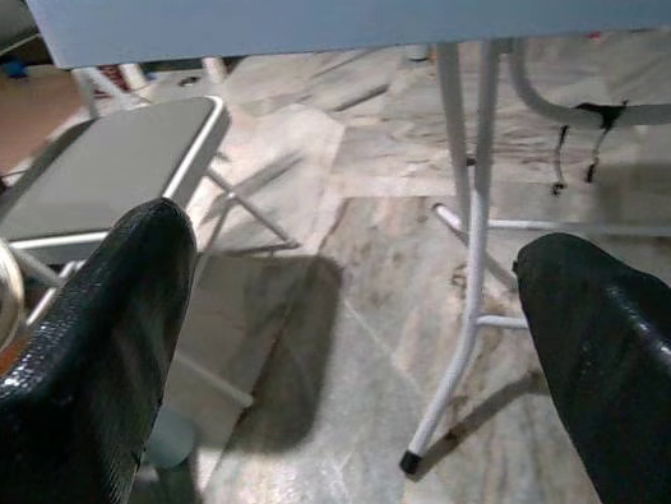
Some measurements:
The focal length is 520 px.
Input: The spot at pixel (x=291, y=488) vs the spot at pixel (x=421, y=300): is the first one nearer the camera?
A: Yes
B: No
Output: A
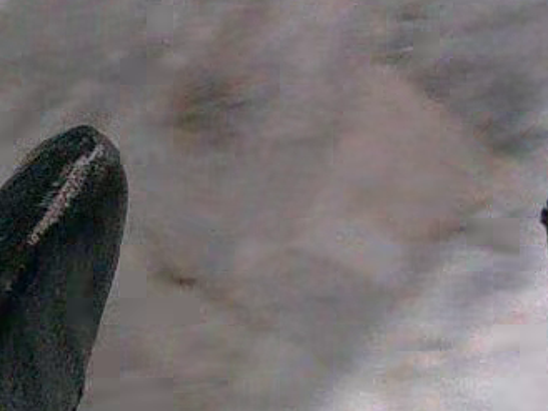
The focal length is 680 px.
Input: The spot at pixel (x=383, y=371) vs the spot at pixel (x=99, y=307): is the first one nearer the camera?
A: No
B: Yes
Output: A
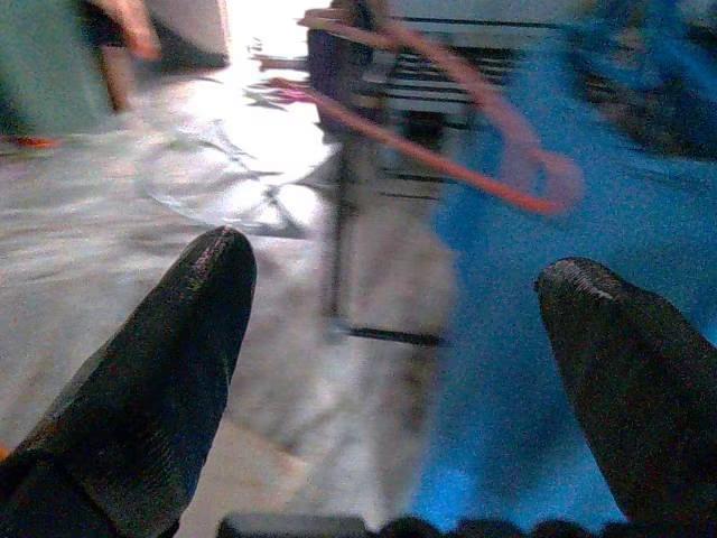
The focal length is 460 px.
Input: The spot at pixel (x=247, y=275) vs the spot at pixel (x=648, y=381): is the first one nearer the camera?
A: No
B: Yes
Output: A
